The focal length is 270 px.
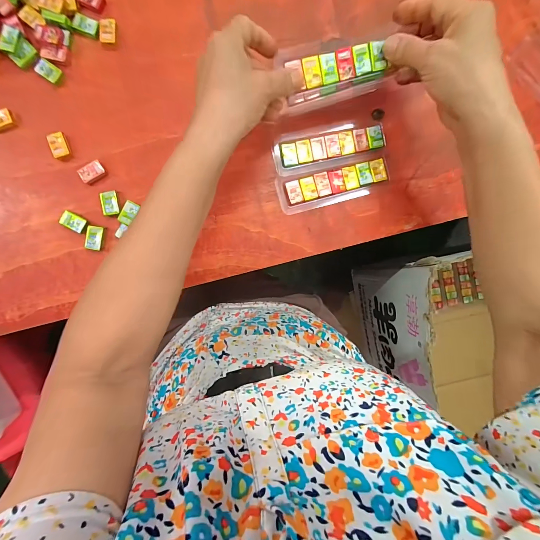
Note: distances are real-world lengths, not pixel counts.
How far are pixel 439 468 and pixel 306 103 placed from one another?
32.1 cm

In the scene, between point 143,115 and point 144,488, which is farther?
point 143,115

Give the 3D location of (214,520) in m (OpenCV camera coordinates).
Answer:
(-0.029, 0.131, 0.142)

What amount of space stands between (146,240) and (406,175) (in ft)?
0.98

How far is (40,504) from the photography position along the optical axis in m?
0.13

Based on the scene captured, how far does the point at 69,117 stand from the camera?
0.31m

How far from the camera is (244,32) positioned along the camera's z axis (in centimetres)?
22.8

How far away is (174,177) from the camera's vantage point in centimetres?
20.8

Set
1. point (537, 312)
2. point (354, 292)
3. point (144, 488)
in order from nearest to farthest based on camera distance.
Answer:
point (144, 488) → point (537, 312) → point (354, 292)

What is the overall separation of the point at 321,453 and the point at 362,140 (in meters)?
0.32

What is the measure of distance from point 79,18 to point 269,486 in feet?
1.57

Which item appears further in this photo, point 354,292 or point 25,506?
point 354,292

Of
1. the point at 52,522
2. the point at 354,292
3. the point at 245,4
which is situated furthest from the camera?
the point at 354,292

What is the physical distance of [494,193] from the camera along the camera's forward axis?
0.767 feet

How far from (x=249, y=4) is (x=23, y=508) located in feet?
1.56

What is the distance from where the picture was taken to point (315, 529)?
143 millimetres

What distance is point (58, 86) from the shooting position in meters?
0.31

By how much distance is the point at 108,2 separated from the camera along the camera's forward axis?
30.7 centimetres

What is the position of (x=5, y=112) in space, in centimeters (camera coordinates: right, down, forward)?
(-29.6, -17.6, 30.3)

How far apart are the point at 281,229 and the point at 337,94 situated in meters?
0.15

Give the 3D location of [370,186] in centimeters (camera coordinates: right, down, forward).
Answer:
(11.8, -9.8, 32.1)

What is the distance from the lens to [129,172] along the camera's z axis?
0.31 m

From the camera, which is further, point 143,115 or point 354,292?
point 354,292
